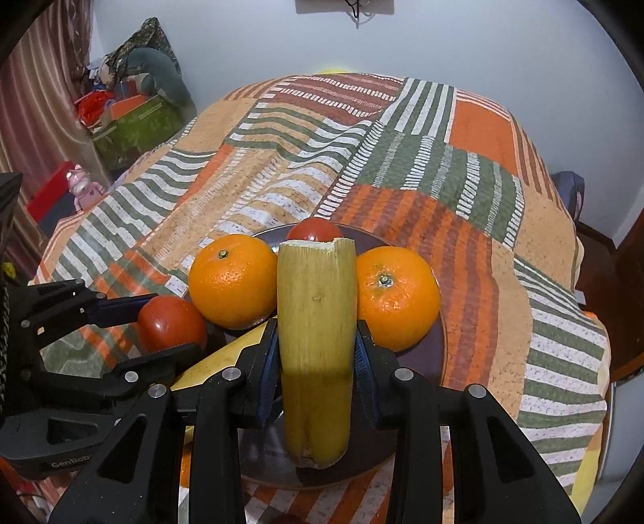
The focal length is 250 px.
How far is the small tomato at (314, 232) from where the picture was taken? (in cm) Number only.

16.3

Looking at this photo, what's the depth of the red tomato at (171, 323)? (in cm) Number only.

12.6

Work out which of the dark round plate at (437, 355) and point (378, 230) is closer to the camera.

dark round plate at (437, 355)

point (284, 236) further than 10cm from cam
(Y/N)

Y

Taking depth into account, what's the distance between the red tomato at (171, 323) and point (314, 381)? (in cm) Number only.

9.2

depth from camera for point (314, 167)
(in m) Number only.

0.253

